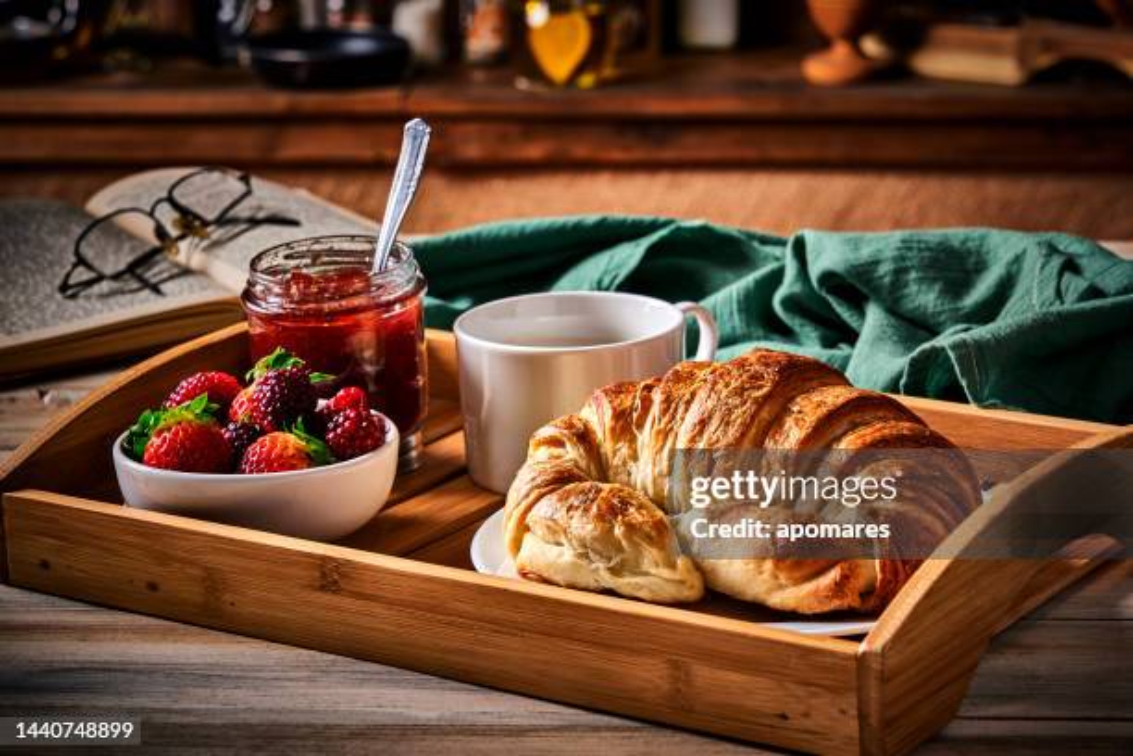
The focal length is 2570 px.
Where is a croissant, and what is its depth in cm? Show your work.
Pixel: (722, 406)
Opposite edges: (508, 495), (974, 477)
Size in the image = √((974 - 508)² + (495 - 477)²) = 466 px
Actual size ≈ 15.8 cm
Distance = focal length · actual size / size in the image = 2570 · 15.8 / 466 = 87.1 cm
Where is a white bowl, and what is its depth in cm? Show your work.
Pixel: (269, 491)
Opposite edges: (124, 491), (387, 491)
Size in the image = 387 - 124 = 263 px
Actual size ≈ 9.4 cm
Distance = focal length · actual size / size in the image = 2570 · 9.4 / 263 = 91.9 cm
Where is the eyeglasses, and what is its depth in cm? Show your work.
Pixel: (165, 226)
Opposite edges: (60, 282), (250, 189)
Size in the image = √((250 - 60)² + (282 - 189)²) = 212 px
Actual size ≈ 11.1 cm
Distance = focal length · actual size / size in the image = 2570 · 11.1 / 212 = 134.6 cm
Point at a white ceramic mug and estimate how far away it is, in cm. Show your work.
Pixel: (558, 364)
Opposite edges: (461, 410), (697, 304)
Size in the image = √((697 - 461)² + (410 - 304)²) = 259 px
Actual size ≈ 9.9 cm
Distance = focal length · actual size / size in the image = 2570 · 9.9 / 259 = 98.2 cm
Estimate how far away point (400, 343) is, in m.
1.014
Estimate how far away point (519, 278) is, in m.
1.262
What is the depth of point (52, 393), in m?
1.159
